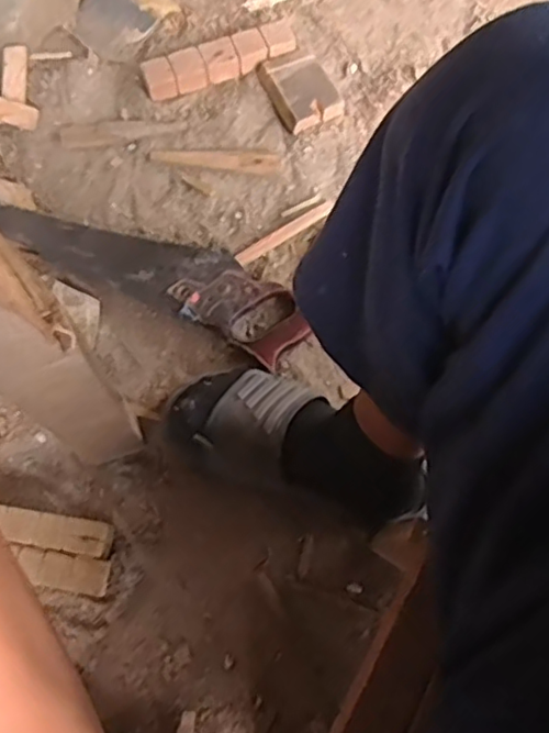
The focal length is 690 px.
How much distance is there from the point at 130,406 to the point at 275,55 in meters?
0.45

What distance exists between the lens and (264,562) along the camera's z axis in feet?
2.11

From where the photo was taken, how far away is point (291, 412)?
61.7 cm

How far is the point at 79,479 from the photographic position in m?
0.67

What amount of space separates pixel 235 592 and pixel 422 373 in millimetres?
357

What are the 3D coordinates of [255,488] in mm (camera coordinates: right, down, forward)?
(-19, 116, 655)

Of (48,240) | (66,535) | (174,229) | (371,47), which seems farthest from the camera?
(371,47)

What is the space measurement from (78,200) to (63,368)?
1.430ft

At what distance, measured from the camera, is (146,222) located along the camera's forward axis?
2.534 feet

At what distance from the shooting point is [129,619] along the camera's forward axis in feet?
2.04

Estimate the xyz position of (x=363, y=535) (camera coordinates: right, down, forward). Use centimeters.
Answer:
(8.4, 15.9, 65.3)

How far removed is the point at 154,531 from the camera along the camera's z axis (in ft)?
2.15

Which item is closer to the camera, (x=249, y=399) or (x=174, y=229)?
(x=249, y=399)

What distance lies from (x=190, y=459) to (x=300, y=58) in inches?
19.31

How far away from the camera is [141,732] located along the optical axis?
23.01 inches

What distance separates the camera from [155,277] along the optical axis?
28.06 inches

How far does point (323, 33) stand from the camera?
2.841 ft

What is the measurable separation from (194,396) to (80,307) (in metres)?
0.17

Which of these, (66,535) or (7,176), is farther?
(7,176)

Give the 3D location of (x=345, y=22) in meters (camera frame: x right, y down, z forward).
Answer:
(0.091, -0.445, 0.879)

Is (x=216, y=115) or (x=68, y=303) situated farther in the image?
(x=216, y=115)

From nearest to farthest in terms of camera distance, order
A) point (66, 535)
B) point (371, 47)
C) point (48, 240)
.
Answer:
point (66, 535), point (48, 240), point (371, 47)

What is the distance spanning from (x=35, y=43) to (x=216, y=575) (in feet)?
2.11
